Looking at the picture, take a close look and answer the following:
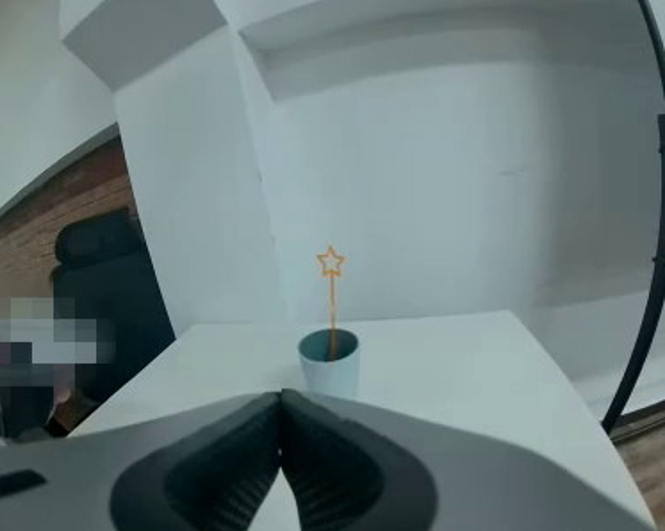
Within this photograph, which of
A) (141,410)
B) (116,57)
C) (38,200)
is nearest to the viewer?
(141,410)

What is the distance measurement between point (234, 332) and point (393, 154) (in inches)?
23.67

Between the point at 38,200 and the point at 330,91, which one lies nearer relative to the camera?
the point at 330,91

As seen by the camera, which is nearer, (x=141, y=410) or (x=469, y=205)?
(x=141, y=410)

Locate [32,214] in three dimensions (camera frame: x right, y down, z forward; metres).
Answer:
(-1.682, -0.300, 0.949)

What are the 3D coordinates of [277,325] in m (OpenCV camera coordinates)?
(-0.133, 0.148, 0.644)

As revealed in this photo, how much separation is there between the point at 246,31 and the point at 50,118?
0.909 m

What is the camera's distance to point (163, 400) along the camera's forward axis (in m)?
0.399

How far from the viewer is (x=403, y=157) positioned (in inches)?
25.97

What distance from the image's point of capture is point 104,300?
734 millimetres

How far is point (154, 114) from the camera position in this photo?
529 mm

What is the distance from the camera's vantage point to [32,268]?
42.73 inches

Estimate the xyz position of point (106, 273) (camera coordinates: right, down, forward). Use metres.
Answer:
(-0.780, 0.030, 0.733)

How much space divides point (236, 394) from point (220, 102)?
0.601m

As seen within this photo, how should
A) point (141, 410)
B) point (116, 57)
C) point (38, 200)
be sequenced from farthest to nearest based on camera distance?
point (38, 200) > point (116, 57) > point (141, 410)

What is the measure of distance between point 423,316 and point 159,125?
886mm

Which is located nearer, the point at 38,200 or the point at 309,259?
the point at 309,259

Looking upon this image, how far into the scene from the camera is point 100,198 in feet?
2.775

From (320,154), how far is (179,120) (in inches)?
14.42

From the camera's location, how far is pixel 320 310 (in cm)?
82.7

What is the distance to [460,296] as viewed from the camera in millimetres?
750

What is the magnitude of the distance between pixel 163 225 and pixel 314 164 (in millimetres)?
441

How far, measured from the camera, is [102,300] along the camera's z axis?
0.733 meters
